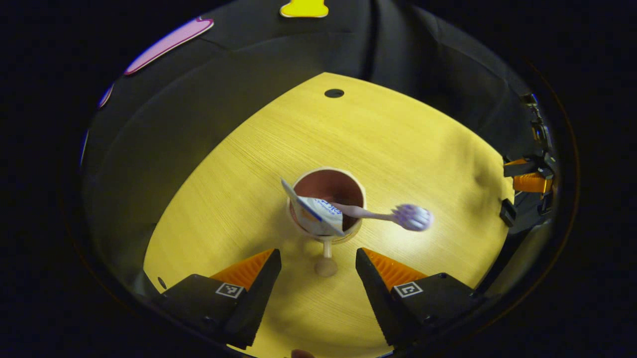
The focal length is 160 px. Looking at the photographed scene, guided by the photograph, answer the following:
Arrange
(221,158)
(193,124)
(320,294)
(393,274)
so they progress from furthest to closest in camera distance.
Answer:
(221,158) → (193,124) → (320,294) → (393,274)

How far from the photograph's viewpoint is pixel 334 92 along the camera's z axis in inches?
14.90

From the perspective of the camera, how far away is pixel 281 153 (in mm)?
301

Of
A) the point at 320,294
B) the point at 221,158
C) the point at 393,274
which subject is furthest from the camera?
the point at 221,158

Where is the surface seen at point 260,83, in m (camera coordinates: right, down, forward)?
(-0.133, -0.263, 0.285)

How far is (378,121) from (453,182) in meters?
0.219

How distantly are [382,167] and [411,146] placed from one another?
0.094m

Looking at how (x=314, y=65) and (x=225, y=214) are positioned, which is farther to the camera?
(x=314, y=65)

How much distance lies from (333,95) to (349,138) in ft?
0.618

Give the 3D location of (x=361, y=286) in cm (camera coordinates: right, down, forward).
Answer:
(6.4, 17.2, 18.0)

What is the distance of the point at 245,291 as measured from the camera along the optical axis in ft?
0.214

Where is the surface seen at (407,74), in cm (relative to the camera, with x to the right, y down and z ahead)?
(40.4, -54.8, 46.4)

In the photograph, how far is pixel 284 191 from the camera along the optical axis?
0.264 m

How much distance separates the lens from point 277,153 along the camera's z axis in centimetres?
30.2

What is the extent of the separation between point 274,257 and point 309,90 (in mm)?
471

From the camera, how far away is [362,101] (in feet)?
1.155

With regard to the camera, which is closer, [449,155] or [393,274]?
[393,274]

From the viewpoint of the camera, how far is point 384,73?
1.619 ft

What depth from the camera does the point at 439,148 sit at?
0.263 metres

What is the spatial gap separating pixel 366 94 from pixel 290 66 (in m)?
0.223

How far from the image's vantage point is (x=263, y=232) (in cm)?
23.7

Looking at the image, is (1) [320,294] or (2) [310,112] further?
(2) [310,112]

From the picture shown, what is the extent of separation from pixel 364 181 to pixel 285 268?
202 mm
